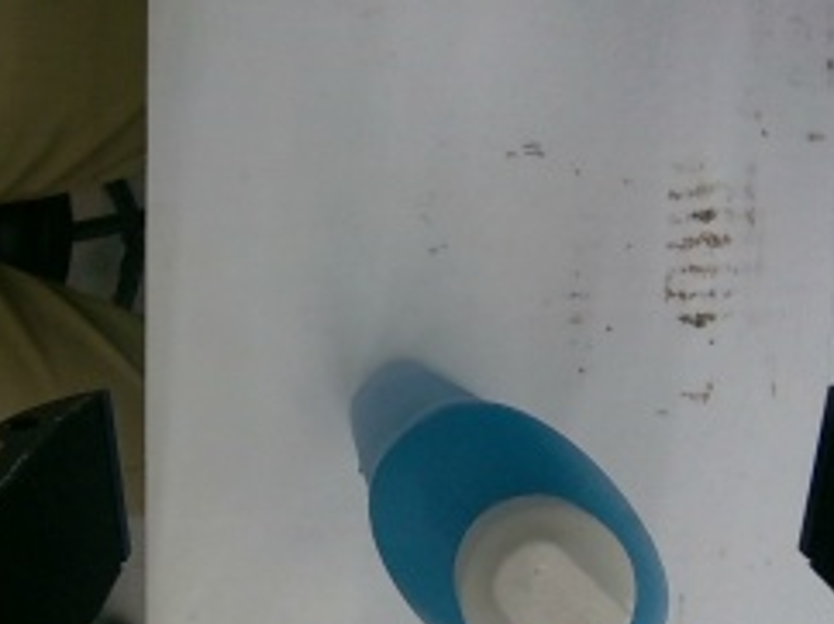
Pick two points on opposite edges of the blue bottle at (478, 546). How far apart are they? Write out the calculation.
Real size ≈ 4.9 cm
Endpoints: (414, 611), (575, 450)
Size in the image = √((575 - 414)² + (611 - 450)²) = 228 px
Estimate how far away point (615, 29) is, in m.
0.32
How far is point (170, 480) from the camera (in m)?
0.32
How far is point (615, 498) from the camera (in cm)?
16.3
